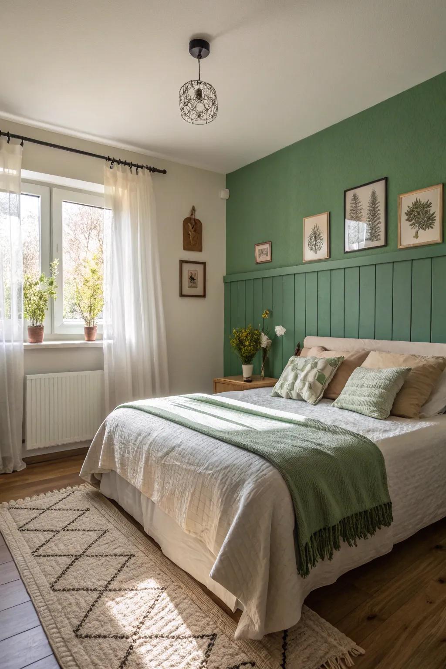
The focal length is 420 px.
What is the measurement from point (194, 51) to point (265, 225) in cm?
188

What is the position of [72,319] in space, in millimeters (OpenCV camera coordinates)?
(-1388, -135, 3869)

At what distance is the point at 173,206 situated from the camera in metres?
4.23

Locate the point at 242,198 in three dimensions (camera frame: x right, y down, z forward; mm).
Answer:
(204, -1425, 4406)

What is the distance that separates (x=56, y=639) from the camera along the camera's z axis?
1.51 m

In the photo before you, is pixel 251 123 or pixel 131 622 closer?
pixel 131 622

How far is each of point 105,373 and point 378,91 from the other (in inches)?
119

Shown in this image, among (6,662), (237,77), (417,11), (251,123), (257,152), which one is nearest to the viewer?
(6,662)

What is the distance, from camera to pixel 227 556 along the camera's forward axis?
1428mm

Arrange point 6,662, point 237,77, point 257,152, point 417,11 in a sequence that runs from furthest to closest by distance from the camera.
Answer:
point 257,152, point 237,77, point 417,11, point 6,662

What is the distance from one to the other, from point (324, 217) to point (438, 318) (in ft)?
4.22

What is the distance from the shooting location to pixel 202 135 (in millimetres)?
3623

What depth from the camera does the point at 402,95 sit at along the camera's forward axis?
2.92m

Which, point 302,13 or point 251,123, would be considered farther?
point 251,123

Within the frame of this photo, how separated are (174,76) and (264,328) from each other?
89.0 inches

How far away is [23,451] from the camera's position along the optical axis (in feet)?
11.2

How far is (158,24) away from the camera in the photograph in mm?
2252

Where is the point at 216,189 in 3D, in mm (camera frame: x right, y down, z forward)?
(-69, -1573, 4559)

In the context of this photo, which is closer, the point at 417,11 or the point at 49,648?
the point at 49,648

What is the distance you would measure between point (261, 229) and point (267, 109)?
1197 millimetres

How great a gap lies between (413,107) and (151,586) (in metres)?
3.26

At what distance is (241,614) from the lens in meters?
1.62

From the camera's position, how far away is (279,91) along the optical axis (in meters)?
2.92
